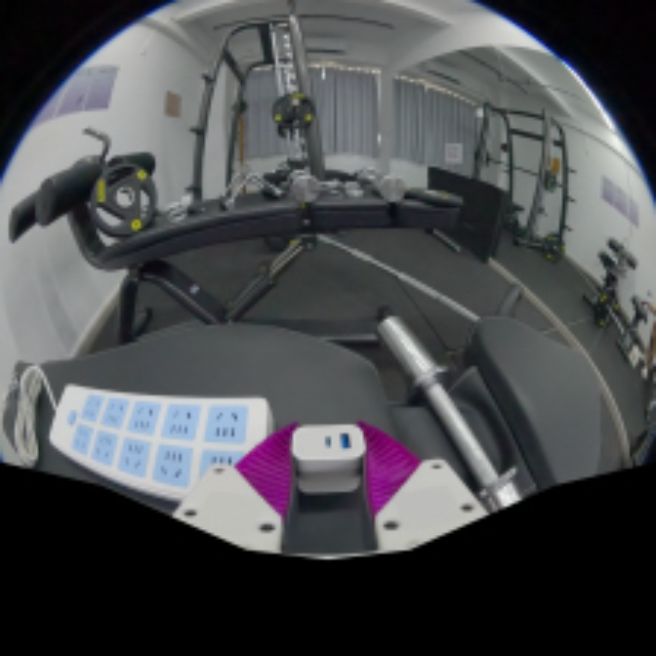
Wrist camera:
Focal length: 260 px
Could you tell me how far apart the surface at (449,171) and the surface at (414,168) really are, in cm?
214 cm

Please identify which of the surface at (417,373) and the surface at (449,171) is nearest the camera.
the surface at (417,373)

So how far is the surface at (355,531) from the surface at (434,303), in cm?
135 cm

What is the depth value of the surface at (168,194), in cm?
201 cm

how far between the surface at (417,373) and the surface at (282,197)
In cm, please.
59 cm

